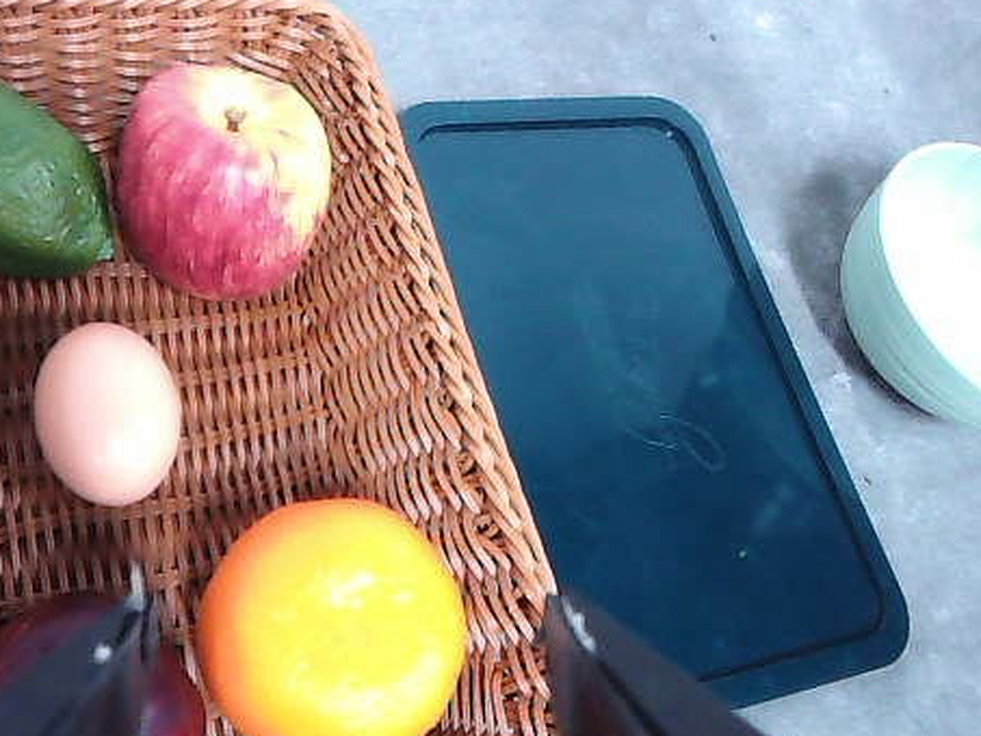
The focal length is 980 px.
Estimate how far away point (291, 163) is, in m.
0.31
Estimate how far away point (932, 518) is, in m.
0.44
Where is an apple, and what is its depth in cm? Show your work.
Location: (224, 191)
Edges: (185, 288), (256, 74)
Size in pixels = √((256 − 185)² + (288 − 74)²) = 225 px
Actual size ≈ 7.5 cm
Depth = focal length × actual size ÷ size in pixels = 980 × 7.5 ÷ 225 = 32.7 cm
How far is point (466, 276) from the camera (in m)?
0.41
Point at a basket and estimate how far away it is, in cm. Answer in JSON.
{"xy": [334, 386], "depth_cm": 35.6}
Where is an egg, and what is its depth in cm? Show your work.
Location: (107, 408)
Edges: (108, 323), (108, 503)
Size in pixels = 503 − 323 = 180 px
Actual size ≈ 5.6 cm
Depth = focal length × actual size ÷ size in pixels = 980 × 5.6 ÷ 180 = 30.5 cm
